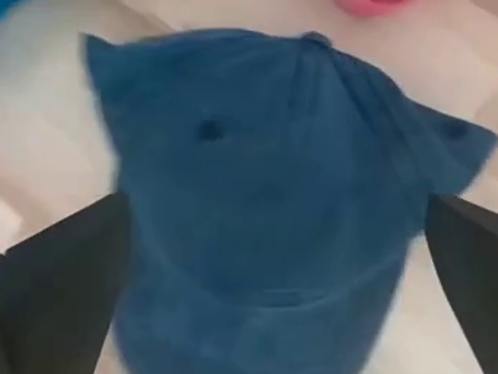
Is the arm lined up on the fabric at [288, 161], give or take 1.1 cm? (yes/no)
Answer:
no
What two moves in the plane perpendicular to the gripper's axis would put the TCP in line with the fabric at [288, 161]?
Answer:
1.0 cm to the right, then 2.2 cm down
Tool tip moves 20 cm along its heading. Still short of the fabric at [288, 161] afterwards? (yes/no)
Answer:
no
